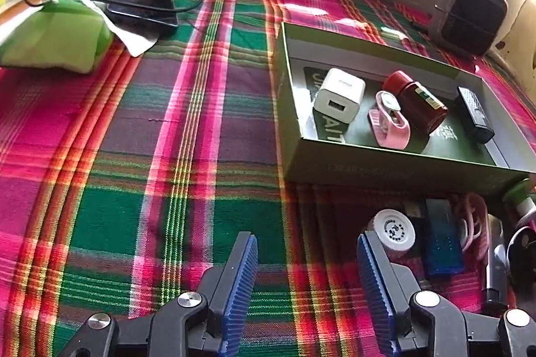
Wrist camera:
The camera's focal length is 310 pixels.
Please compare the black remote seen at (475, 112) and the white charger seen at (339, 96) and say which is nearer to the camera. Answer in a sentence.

Between the black remote seen at (475, 112) and the white charger seen at (339, 96), the one more in the foreground is the white charger.

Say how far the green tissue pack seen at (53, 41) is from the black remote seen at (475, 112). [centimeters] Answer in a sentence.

distance from the green tissue pack seen at (53, 41) to the black remote seen at (475, 112) is roughly 37.3 cm

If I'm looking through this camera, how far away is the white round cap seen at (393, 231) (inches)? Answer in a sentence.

Measured from the camera, the white round cap seen at (393, 231) is 6.2 in away.

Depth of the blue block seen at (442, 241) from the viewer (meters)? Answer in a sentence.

Relative to the camera, the blue block seen at (442, 241) sits at a depth of 0.170 m.

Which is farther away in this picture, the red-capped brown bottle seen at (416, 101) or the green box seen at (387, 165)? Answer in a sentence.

From the camera's viewpoint, the farther of the red-capped brown bottle seen at (416, 101) and the green box seen at (387, 165) is the red-capped brown bottle.

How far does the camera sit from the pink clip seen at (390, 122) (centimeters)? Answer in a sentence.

The pink clip seen at (390, 122) is at a depth of 21.4 cm.

